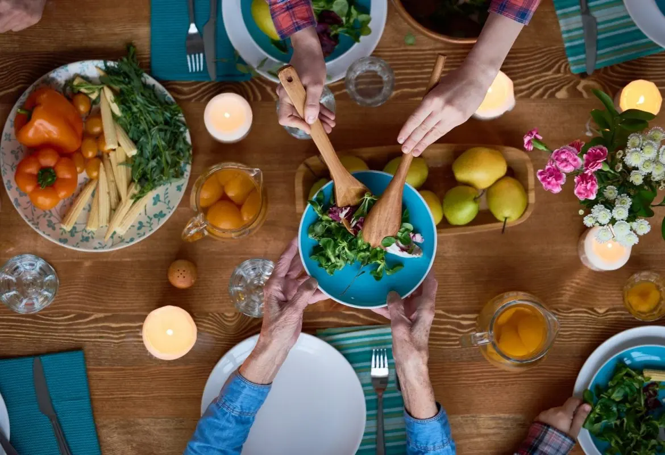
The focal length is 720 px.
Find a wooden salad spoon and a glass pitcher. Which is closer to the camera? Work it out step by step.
Wooden salad spoon: at (395, 189), depth ≈ 94.4 cm
Glass pitcher: at (514, 331), depth ≈ 111.7 cm
Depths: 94.4 < 111.7
Closer: wooden salad spoon
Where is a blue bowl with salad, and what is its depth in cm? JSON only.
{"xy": [358, 259], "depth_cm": 100.2}
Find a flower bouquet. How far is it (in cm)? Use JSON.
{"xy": [610, 171], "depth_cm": 94.2}
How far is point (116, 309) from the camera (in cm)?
115.5
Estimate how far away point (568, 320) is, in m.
1.155
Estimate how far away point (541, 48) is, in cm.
116.7
